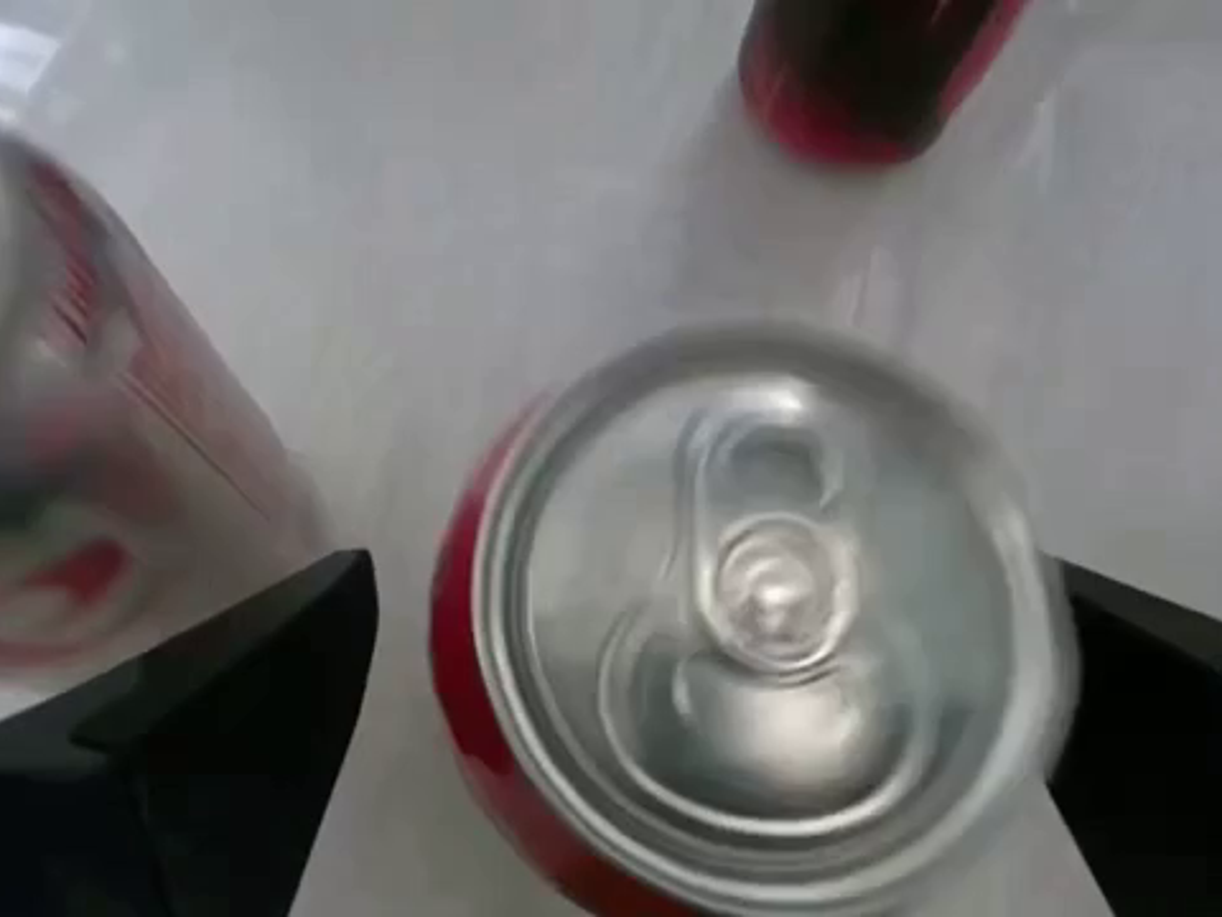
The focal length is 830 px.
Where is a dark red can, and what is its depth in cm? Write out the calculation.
Position in the image: (859, 67)
Opposite edges: (742, 81), (973, 81)
Size in pixels = 973 - 742 = 231 px
Physical size ~ 6.2 cm
Distance = focal length * physical size / size in pixels = 830 * 6.2 / 231 = 22.3 cm
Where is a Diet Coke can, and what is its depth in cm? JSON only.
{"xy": [39, 459], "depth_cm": 8.3}
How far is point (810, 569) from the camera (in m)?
0.077
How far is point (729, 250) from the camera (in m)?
0.236
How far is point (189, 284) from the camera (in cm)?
21.9
